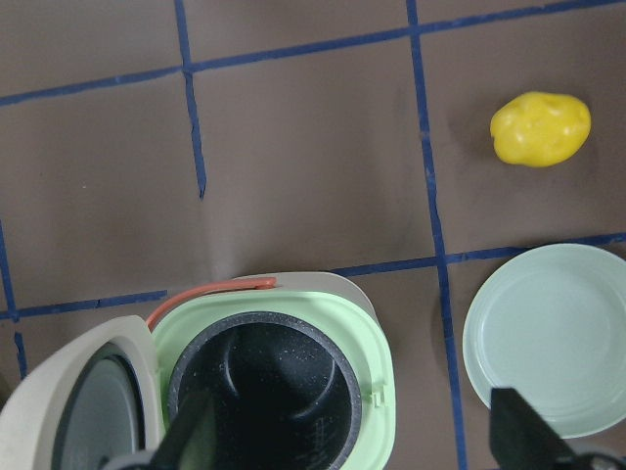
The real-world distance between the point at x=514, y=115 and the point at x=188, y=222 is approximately 35 centimeters.
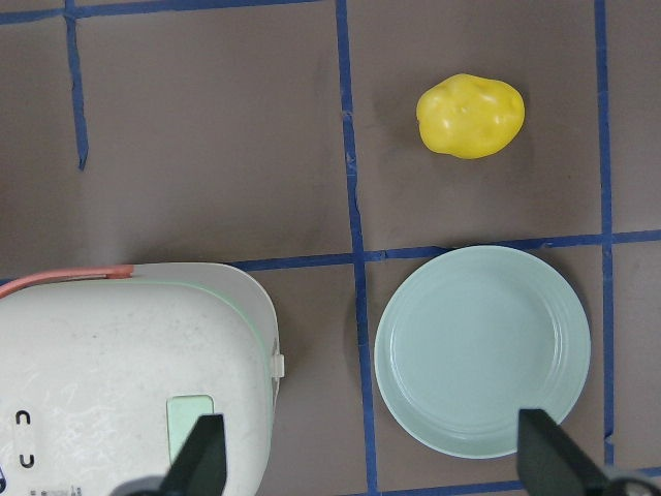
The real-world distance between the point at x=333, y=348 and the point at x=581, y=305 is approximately 24 centimeters.
